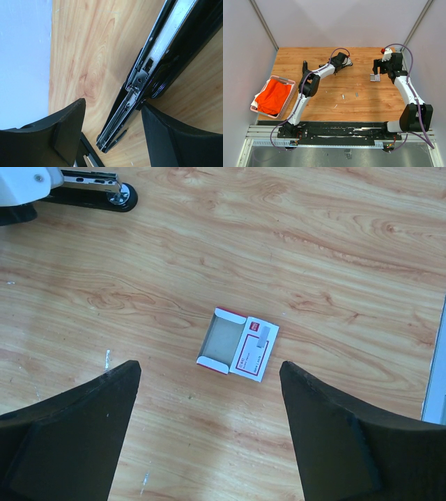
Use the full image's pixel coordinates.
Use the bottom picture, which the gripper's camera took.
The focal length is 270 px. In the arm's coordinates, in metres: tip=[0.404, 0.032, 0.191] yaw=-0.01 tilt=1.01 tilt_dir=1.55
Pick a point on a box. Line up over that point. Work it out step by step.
Box: pixel (238, 349)
Spot straight below the gripper: (212, 369)
Offset right in the image ≈ 0.030 m
Offset up in the image ≈ 0.023 m
Image right, in the arm's axes = (cos(yaw), sin(yaw)) = (cos(-0.01), sin(-0.01)) = (1.000, -0.010)
Image up, in the arm's axes = (-sin(yaw), cos(yaw)) = (0.010, 1.000)
Move = offset right × image right + offset up × image up = 0.030 × (1.000, -0.010) + 0.023 × (0.010, 1.000) = (0.030, 0.023) m
Target = tip + move = (0.404, 0.032) + (0.030, 0.023) = (0.434, 0.055) m
Distance to move = √(0.030² + 0.023²) = 0.038 m
Lined up already (within 0.02 m)? 0.038 ≥ 0.02, so no
